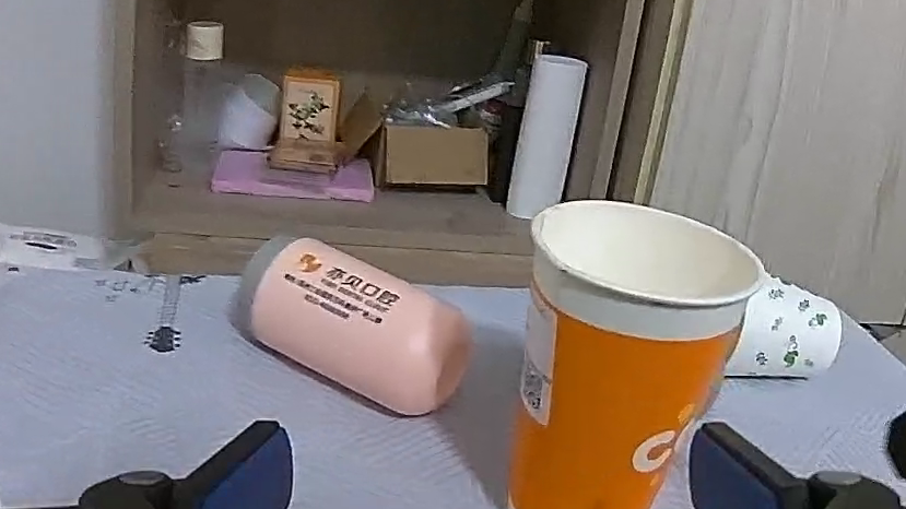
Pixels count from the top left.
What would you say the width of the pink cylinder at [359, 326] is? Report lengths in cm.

about 6.3 centimeters

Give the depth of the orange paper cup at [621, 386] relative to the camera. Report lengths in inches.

about 10.9 inches

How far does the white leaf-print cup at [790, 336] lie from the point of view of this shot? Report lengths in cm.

about 45.9 centimeters

